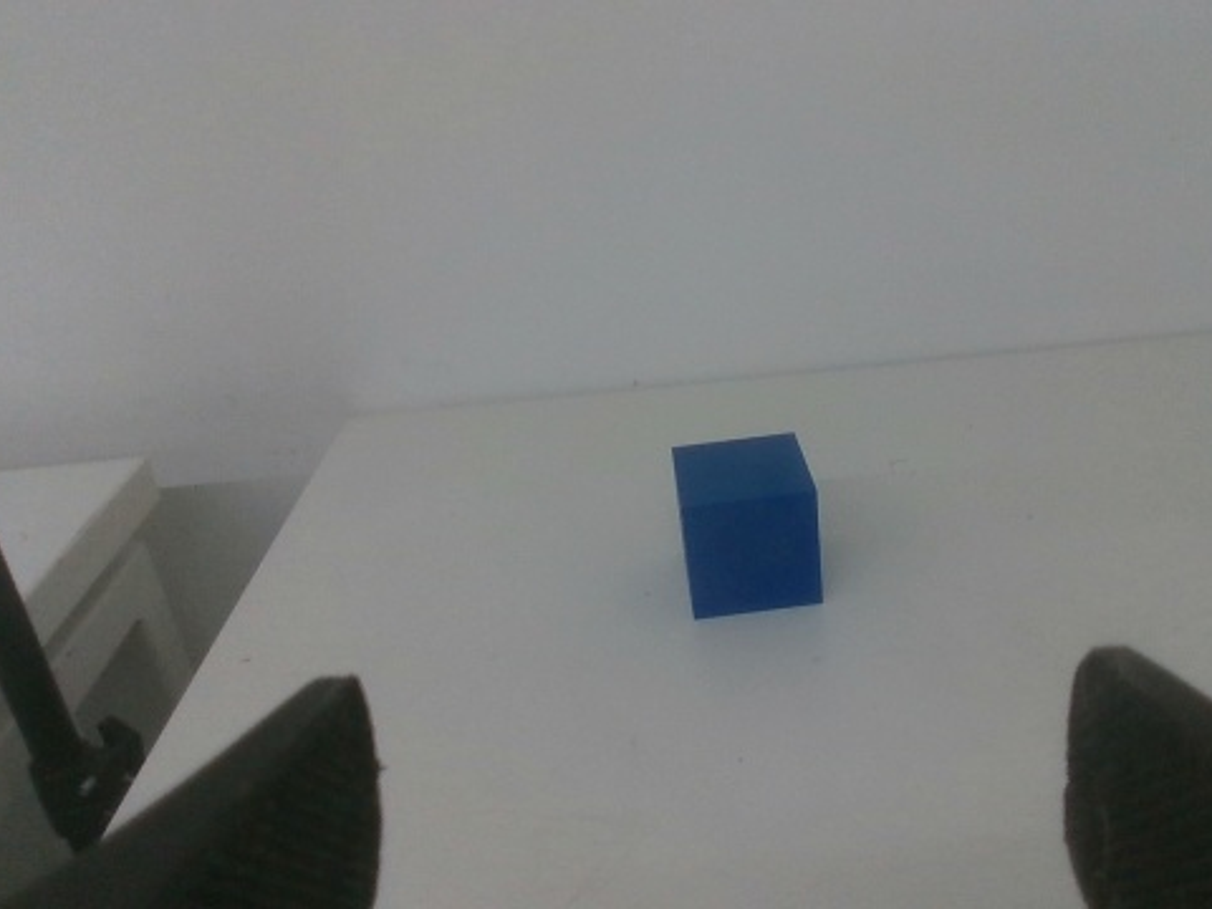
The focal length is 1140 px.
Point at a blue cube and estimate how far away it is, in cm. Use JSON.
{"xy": [743, 526], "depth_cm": 41.9}
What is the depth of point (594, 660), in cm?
43.0
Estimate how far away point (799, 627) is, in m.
0.434
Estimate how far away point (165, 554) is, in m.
0.682
